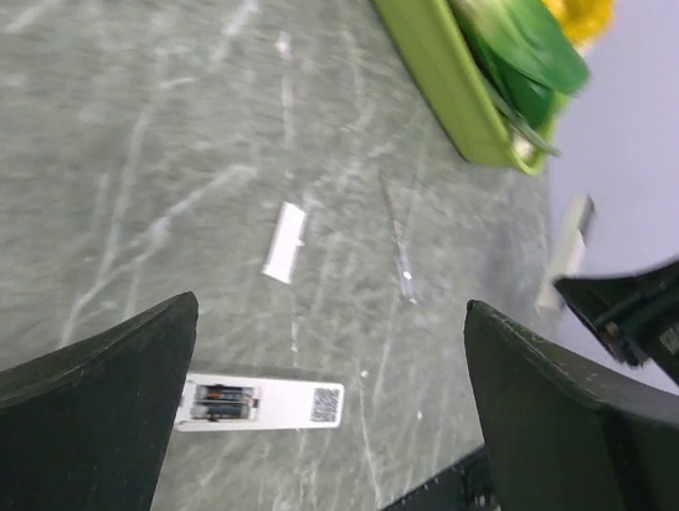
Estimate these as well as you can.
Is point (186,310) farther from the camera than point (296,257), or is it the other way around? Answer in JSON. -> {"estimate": "point (296,257)"}
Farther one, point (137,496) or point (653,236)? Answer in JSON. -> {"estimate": "point (653,236)"}
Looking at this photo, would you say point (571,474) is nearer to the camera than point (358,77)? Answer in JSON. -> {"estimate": true}
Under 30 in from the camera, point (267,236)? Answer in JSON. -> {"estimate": true}
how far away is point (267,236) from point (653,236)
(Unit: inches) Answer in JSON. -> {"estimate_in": 26.7}
